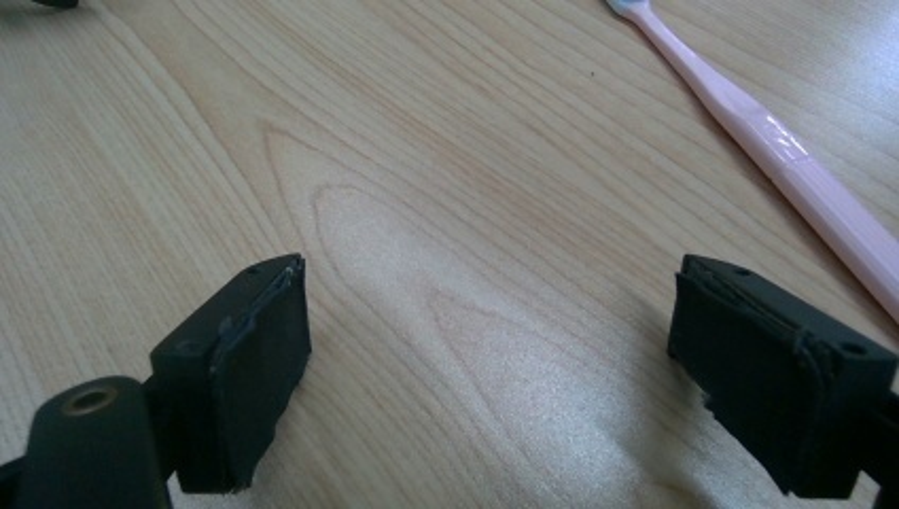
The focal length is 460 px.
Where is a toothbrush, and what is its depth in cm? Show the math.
Position in the image: (774, 149)
Edge pixels: (754, 160), (788, 130)
Size in the image = sqrt((788 - 754)^2 + (160 - 130)^2) = 45 px
Physical size ≈ 1.3 cm
Depth = focal length * physical size / size in the image = 460 * 1.3 / 45 = 13.3 cm
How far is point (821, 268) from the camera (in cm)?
11.2
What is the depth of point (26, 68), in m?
0.149
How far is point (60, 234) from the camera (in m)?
0.119
